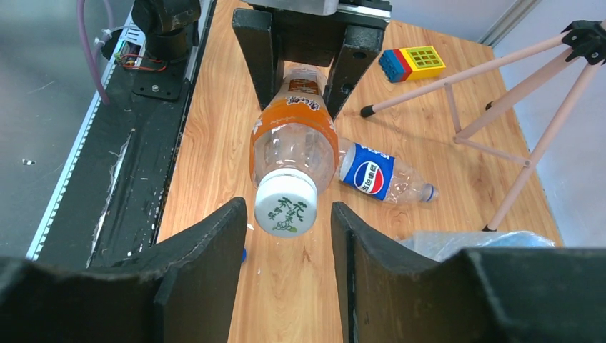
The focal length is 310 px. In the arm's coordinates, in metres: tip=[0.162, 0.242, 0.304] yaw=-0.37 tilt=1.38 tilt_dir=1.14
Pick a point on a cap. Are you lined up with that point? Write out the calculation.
Cap: at (285, 204)
Spot straight below the gripper: (287, 206)
Offset right in the image ≈ -0.003 m
Offset up in the image ≈ -0.002 m
Image right, in the arm's axes = (cos(yaw), sin(yaw)) = (cos(-0.37), sin(-0.37)) = (0.932, -0.362)
Image up, in the arm's axes = (-sin(yaw), cos(yaw)) = (0.362, 0.932)
Move = offset right × image right + offset up × image up = -0.003 × (0.932, -0.362) + (-0.002) × (0.362, 0.932) = (-0.004, -0.001) m
Goal = tip + move = (0.162, 0.242) + (-0.004, -0.001) = (0.158, 0.241) m
Distance to move = √((-0.004)² + (-0.001)²) = 0.004 m
Lined up (within 0.02 m)? 0.004 < 0.02, so yes
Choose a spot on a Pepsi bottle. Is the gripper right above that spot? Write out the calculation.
Pepsi bottle: at (376, 171)
Spot straight below the gripper: (287, 206)
Offset right in the image ≈ 0.205 m
Offset up in the image ≈ 0.173 m
Image right, in the arm's axes = (cos(yaw), sin(yaw)) = (cos(-0.37), sin(-0.37)) = (0.932, -0.362)
Image up, in the arm's axes = (-sin(yaw), cos(yaw)) = (0.362, 0.932)
Move = offset right × image right + offset up × image up = 0.205 × (0.932, -0.362) + 0.173 × (0.362, 0.932) = (0.254, 0.087) m
Goal = tip + move = (0.162, 0.242) + (0.254, 0.087) = (0.416, 0.329) m
Distance to move = √(0.254² + 0.087²) = 0.268 m
Lined up (within 0.02 m)? 0.268 ≥ 0.02, so no
